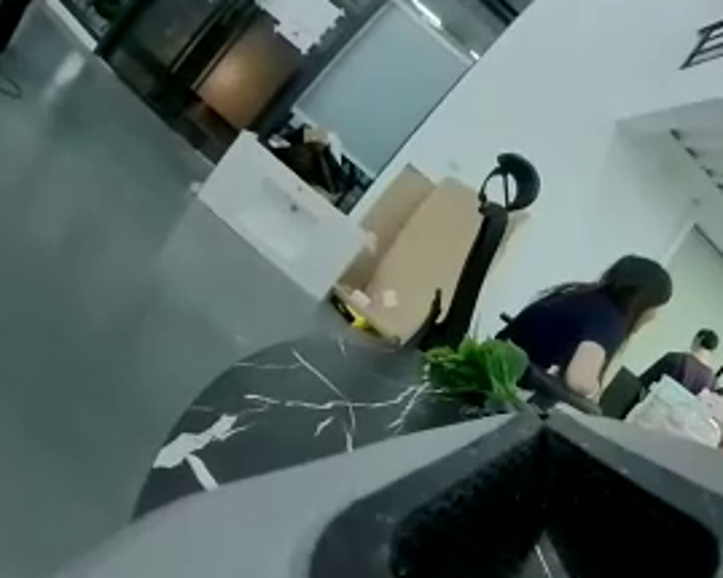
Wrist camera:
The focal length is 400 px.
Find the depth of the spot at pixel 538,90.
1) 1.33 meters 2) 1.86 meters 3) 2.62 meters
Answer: 3
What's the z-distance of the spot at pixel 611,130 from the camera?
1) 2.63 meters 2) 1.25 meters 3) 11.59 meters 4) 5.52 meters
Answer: 1
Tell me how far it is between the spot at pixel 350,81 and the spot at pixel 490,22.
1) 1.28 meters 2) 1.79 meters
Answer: 1
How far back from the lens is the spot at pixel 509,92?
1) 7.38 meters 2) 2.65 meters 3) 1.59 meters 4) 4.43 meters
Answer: 2
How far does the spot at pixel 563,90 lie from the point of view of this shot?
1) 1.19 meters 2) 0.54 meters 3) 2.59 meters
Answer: 3
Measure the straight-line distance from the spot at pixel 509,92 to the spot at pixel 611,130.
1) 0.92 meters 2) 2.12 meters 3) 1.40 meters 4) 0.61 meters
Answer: 1
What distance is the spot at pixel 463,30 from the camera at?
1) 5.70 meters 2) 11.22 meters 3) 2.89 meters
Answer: 3
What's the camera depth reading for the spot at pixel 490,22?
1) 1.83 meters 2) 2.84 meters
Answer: 2
